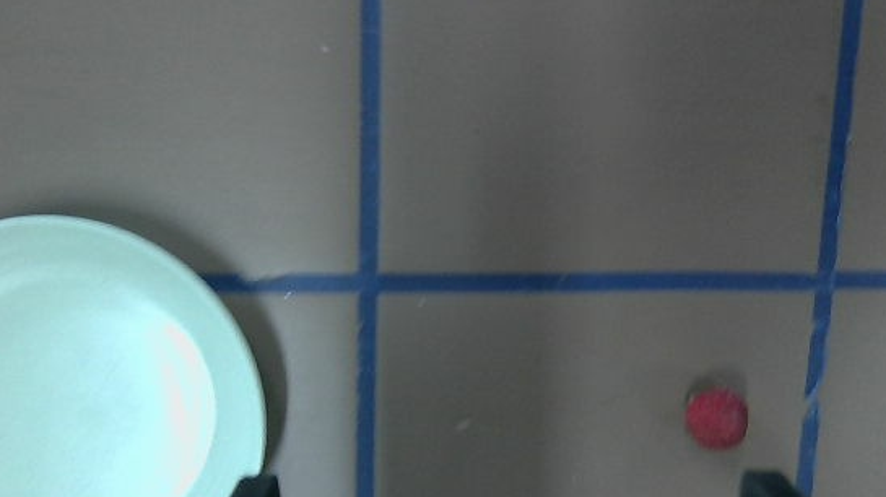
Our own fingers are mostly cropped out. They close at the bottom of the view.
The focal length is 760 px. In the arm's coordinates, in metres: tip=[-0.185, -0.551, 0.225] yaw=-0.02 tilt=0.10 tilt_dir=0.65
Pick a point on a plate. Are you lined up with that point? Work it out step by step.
Plate: pixel (91, 395)
Going straight down, the gripper lands at: (450, 315)
Gap right in the image ≈ -0.180 m
Gap up in the image ≈ -0.035 m
Image right, in the arm's axes = (cos(yaw), sin(yaw)) = (cos(-0.02), sin(-0.02)) = (1.000, -0.020)
Image up, in the arm's axes = (-sin(yaw), cos(yaw)) = (0.020, 1.000)
Move = gap right × image right + gap up × image up = -0.180 × (1.000, -0.020) + (-0.035) × (0.020, 1.000) = (-0.181, -0.031) m
Goal = tip + move = (-0.185, -0.551) + (-0.181, -0.031) = (-0.366, -0.582) m
Distance to move = √((-0.181)² + (-0.031)²) = 0.184 m
Lined up (within 0.02 m)? 0.184 ≥ 0.02, so no
